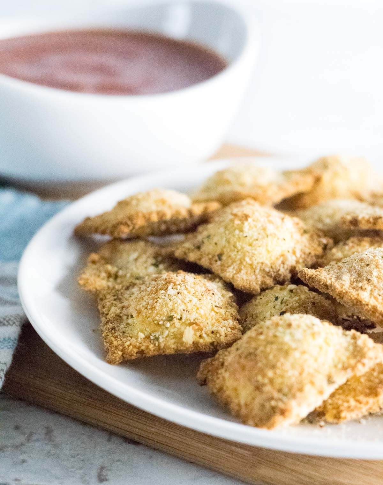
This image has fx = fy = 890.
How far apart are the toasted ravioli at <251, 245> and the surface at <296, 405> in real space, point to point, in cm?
That's roughly 7.8 cm.
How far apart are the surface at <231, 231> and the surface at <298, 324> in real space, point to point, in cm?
That's roughly 6.3 cm.
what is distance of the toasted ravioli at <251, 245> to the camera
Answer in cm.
It's about 33.2 cm away.
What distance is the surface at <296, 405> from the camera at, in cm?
Around 27.2 cm.
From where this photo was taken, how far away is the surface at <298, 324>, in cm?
Around 28.7 cm.
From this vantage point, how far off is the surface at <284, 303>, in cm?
I'd estimate 31.6 cm.
